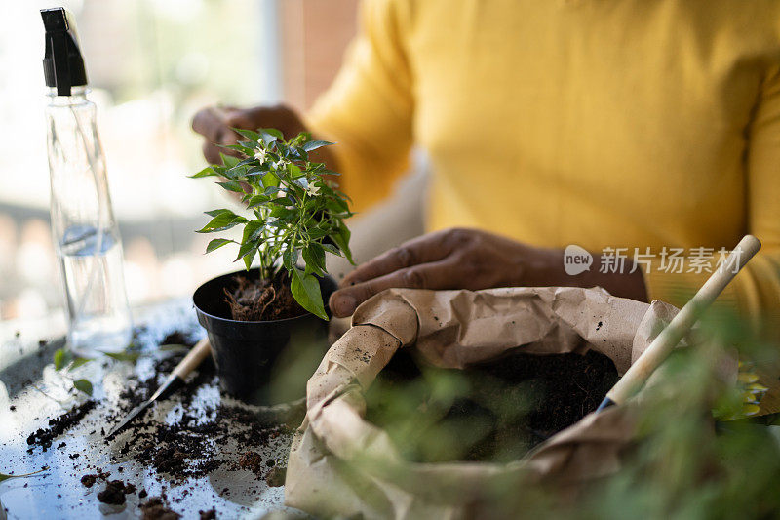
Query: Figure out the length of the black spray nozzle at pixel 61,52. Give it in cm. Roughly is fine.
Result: ~6 cm
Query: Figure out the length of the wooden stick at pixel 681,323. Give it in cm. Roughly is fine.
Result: ~14 cm
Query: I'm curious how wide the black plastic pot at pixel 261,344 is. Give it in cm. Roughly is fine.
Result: ~11 cm
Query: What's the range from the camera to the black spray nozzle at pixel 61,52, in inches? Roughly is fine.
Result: ~23 in
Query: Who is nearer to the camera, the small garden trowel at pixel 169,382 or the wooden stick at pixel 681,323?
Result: The wooden stick
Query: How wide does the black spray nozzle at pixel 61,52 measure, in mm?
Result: ~26 mm
